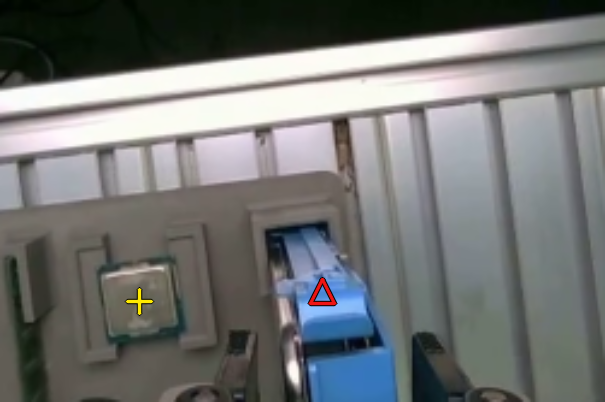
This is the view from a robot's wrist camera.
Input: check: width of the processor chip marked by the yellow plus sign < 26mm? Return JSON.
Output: {"result": false}
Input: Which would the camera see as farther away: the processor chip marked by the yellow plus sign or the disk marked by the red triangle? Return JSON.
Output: {"result": "processor chip"}
